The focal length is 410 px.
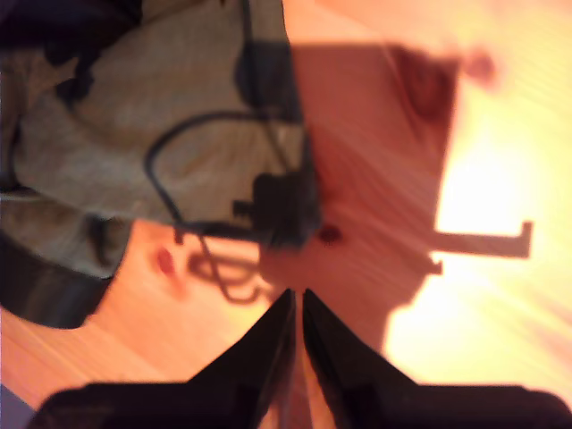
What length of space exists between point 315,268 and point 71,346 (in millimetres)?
177

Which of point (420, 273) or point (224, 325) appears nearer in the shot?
point (420, 273)

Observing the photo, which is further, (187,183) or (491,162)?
(187,183)

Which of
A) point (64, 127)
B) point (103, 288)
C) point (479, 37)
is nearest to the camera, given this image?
point (479, 37)

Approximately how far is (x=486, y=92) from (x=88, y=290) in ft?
0.820

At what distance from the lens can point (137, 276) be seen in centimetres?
25.4

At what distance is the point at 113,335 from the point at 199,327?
0.205 ft

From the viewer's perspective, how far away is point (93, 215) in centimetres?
24.3

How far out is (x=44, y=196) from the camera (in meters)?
0.239

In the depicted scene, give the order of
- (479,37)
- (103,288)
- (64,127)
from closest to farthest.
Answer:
1. (479,37)
2. (64,127)
3. (103,288)

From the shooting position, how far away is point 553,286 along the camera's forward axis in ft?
0.647

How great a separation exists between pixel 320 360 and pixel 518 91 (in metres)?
0.168

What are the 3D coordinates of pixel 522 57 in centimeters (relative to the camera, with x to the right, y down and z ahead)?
(10.7, -7.3, 19.0)

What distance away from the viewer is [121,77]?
21.5 centimetres

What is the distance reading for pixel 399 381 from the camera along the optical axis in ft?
0.259

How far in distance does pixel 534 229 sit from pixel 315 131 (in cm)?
11.8

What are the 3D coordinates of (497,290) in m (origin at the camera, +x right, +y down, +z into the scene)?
(0.103, 0.038, 0.204)

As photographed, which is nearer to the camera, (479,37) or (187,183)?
(479,37)

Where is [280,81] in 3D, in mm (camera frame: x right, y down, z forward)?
(-6, -70, 215)

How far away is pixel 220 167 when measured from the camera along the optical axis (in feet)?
0.736

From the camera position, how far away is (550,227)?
19.5 cm

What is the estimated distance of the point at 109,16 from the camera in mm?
200

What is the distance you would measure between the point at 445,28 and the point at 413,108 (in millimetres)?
40
